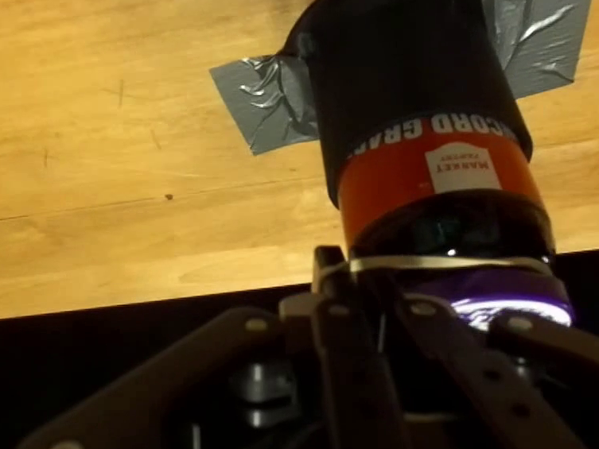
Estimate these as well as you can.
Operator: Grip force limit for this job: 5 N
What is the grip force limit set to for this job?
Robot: 5 N
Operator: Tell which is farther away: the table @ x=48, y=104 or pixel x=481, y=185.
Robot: table @ x=48, y=104
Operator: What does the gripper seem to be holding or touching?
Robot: Its fingers are at the purple-lidded end of a dark jar with an orange label.
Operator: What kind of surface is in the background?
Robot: It's a light, yellowish wooden surface with a few small marks on it.
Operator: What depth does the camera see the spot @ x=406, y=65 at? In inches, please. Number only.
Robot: 8.8
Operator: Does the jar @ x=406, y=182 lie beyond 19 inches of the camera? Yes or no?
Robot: no
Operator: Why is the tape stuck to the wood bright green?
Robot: The tape isn't green; it's silvery grey.
